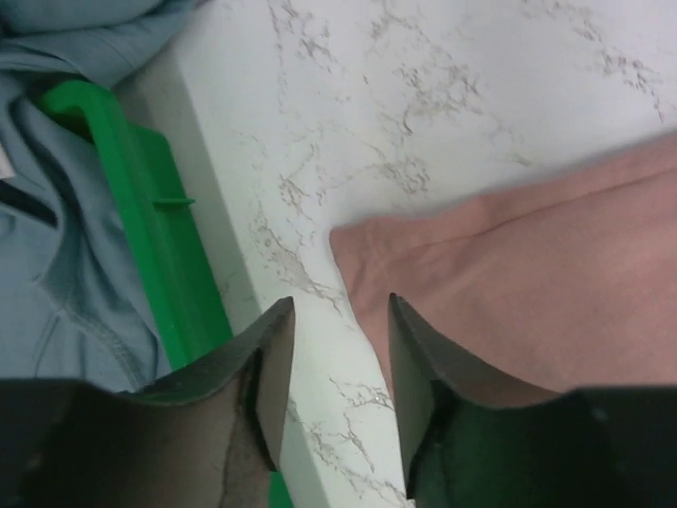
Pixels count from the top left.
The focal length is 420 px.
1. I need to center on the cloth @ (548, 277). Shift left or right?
Right.
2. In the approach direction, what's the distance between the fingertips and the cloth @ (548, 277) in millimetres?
39 mm.
